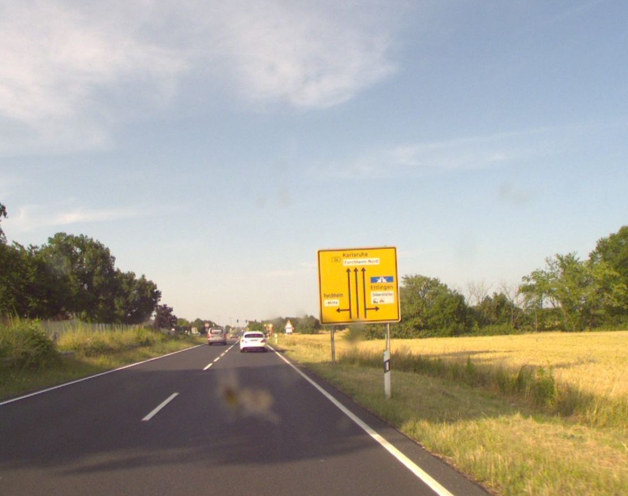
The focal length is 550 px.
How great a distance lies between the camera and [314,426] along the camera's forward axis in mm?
8248

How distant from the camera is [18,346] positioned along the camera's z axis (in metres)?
17.2

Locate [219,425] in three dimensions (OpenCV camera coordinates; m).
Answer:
(-1.54, 2.79, 8.35)

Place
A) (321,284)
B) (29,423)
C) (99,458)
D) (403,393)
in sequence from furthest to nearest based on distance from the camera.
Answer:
(321,284) → (403,393) → (29,423) → (99,458)

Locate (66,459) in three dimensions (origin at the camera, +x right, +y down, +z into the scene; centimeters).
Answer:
(-297, 247, 595)

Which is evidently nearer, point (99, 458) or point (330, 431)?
point (99, 458)

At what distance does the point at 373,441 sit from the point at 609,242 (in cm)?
8951

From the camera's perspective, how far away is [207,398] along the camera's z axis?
38.3ft

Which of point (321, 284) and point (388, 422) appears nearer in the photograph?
point (388, 422)

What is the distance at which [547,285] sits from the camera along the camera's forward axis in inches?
2788

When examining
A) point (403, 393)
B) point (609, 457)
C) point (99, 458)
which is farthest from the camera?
point (403, 393)

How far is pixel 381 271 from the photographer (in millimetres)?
24502

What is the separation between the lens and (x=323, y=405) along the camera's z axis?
34.7 feet

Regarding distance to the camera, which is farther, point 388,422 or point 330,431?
point 388,422

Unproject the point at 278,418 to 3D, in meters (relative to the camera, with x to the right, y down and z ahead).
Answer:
(-0.65, 2.87, 9.08)

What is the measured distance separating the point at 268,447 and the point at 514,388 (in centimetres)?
1046

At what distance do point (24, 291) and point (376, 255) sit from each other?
161ft

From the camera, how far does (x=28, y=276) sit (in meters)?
57.7

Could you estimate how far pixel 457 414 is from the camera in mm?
9526

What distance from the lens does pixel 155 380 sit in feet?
52.4

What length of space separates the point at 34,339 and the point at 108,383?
5.04 metres

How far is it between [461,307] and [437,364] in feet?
149

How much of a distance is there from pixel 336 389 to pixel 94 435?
23.3ft
